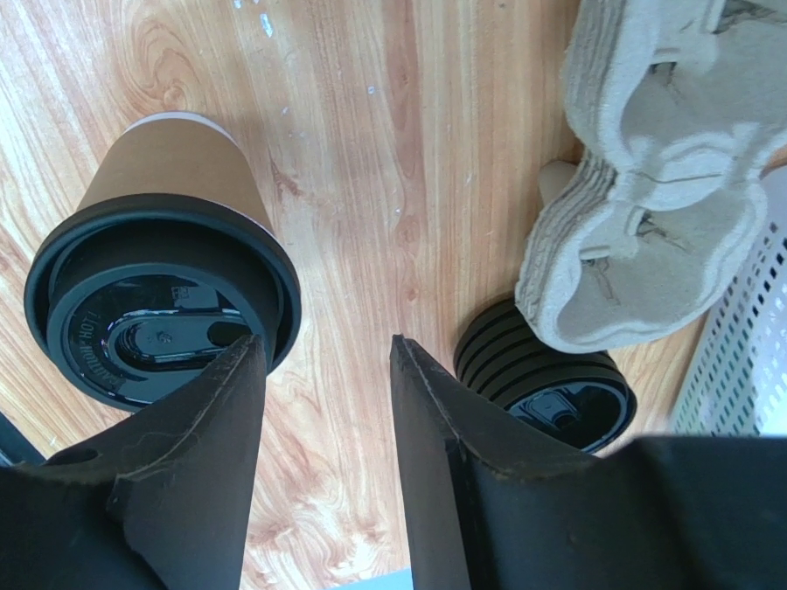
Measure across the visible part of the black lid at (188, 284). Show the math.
Physical span ≈ 8.4 cm
Endpoints: (32, 331), (286, 256)
Apparent span = √((286 − 32)² + (331 − 256)²) = 265 px
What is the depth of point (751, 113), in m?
0.234
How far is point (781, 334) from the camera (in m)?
0.302
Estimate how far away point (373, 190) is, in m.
0.289
